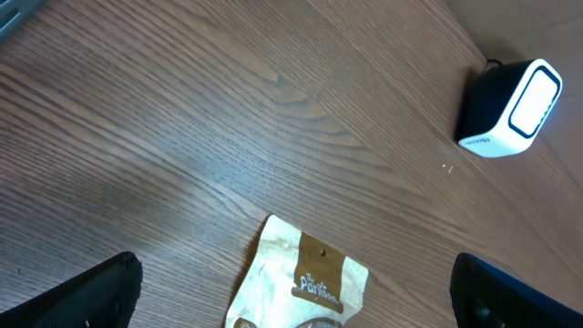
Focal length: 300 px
Projected onto the approach axis, the distance from the fingertips to the packet comes to 15 cm.
The gripper is lined up with the packet once it moves 1 cm right and 18 cm down.
